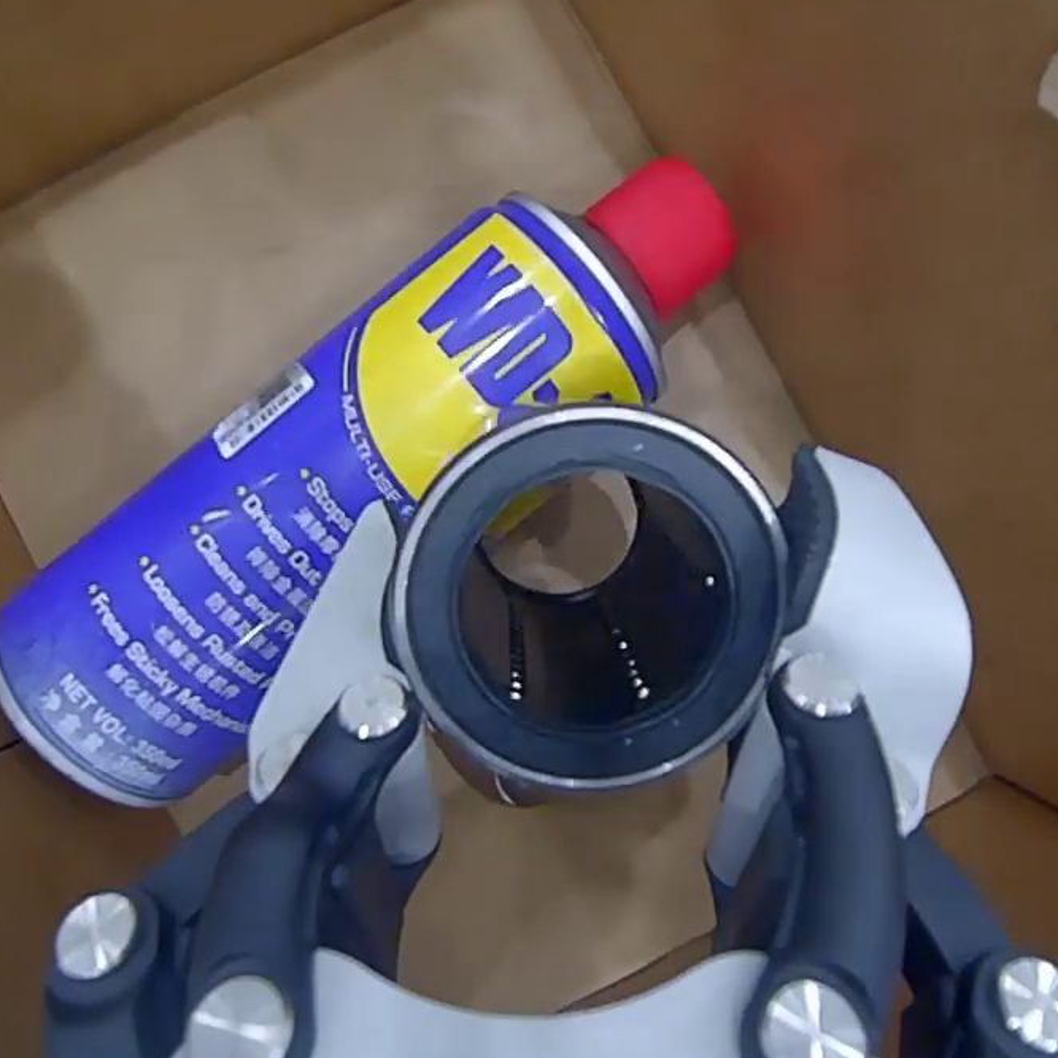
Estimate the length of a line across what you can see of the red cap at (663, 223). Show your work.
Real span ≈ 3.3 cm
Edge pixels: (629, 178), (711, 286)
Span in the image = √((711 − 629)² + (286 − 178)²) = 136 px
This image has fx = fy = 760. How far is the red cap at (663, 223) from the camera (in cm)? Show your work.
Depth = focal length × real span ÷ span in the image = 760 × 3.3 ÷ 136 = 18.4 cm
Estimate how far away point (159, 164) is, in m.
0.220
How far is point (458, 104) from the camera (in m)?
0.224
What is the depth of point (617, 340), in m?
0.159
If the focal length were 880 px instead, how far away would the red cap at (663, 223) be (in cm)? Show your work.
Depth = focal length × real span ÷ span in the image = 880 × 3.3 ÷ 136 = 21.4 cm
